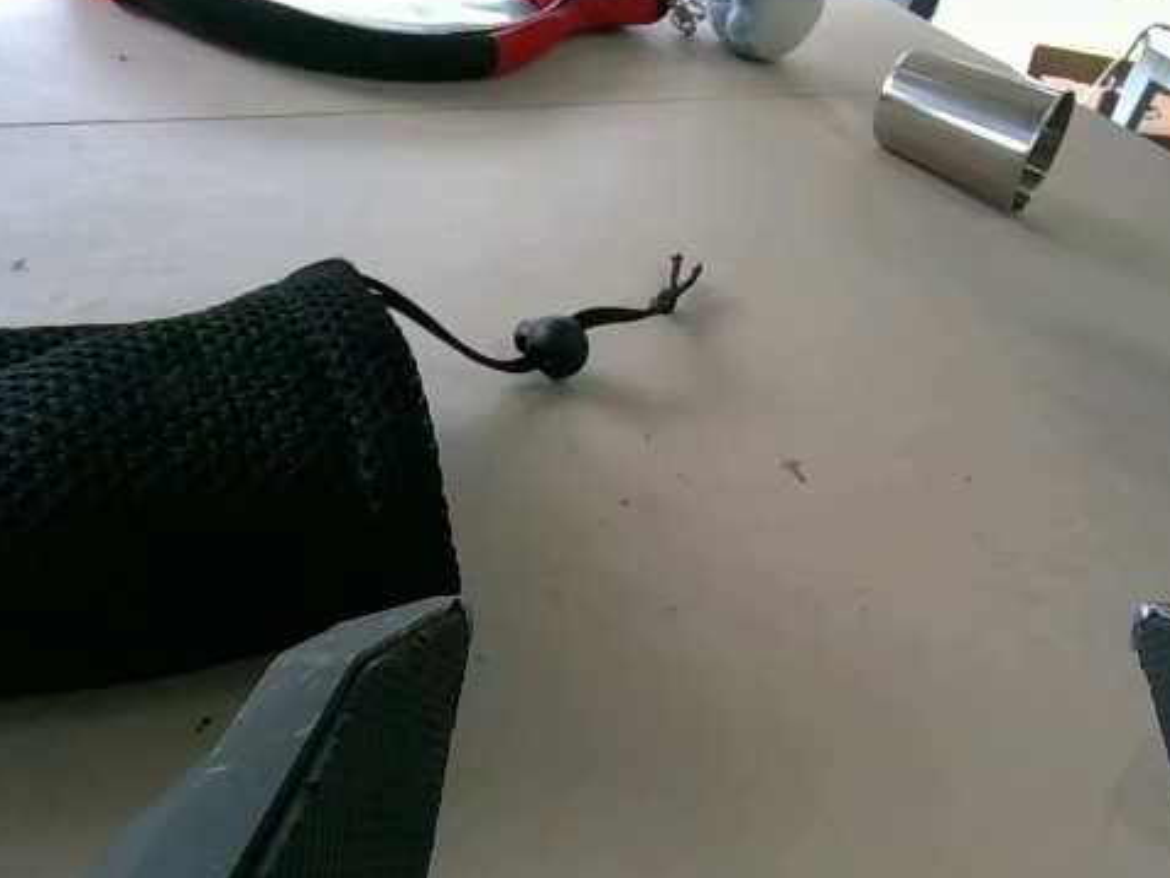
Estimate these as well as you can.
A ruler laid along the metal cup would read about 84 mm.
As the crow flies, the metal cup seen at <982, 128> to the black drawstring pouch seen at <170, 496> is 392 mm.
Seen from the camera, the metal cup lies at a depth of 420 mm.
